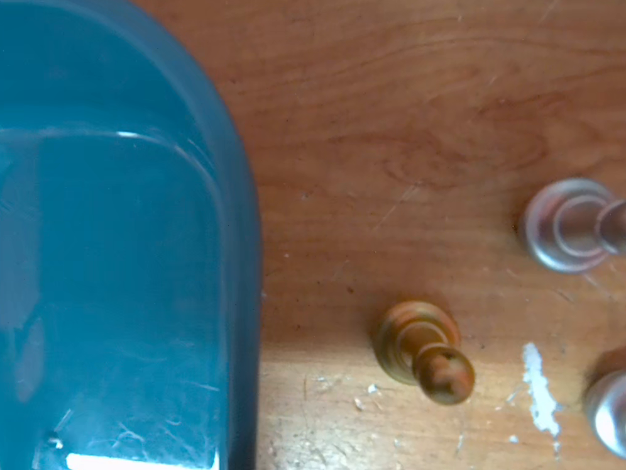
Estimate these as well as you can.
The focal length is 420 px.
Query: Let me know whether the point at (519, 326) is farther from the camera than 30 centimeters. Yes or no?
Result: no
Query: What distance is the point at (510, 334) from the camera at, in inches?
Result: 5.7 inches
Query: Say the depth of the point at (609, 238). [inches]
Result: 4.4 inches
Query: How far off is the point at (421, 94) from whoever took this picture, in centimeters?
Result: 14.2 centimeters
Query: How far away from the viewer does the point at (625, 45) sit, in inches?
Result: 5.6 inches
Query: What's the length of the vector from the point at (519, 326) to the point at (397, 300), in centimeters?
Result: 3.7 centimeters
